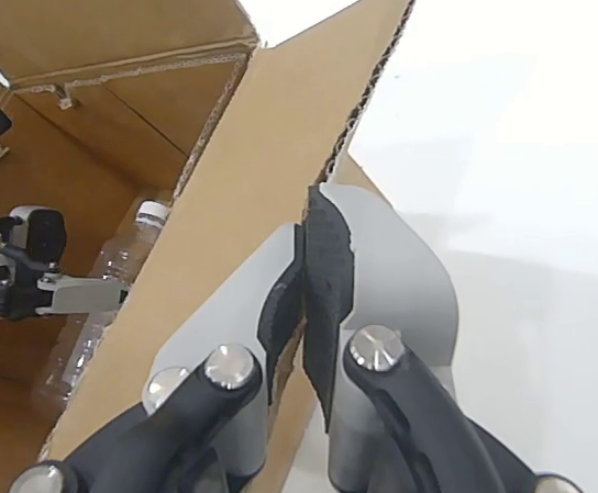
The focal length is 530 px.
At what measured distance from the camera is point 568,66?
33.9 cm

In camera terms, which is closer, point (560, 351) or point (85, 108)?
point (560, 351)

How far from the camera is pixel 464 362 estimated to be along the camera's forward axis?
0.290 meters

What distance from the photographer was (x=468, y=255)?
0.318 meters

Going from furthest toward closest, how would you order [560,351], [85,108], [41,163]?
[41,163]
[85,108]
[560,351]

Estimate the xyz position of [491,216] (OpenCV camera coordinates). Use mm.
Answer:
(114, -16, 320)

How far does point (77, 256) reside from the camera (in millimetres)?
510

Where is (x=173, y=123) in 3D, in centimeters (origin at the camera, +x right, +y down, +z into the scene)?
(-9.3, -8.4, 36.9)

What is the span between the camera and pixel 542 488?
0.069 meters

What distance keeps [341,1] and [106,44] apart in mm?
277

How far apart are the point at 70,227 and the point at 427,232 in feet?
1.129

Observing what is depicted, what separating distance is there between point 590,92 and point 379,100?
15.9cm

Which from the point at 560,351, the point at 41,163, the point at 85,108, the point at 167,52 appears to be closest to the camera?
the point at 560,351

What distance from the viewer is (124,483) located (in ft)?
0.218

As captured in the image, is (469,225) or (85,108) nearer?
(469,225)

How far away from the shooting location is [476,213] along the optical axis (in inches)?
12.90

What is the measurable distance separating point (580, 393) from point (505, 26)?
27.1 cm

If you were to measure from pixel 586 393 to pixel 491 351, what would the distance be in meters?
0.051

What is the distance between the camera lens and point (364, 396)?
0.262 feet

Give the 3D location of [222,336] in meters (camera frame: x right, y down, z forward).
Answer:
(-0.015, 0.016, 0.093)

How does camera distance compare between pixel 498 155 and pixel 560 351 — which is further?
pixel 498 155

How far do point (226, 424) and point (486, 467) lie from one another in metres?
0.037

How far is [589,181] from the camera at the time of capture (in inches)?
11.69
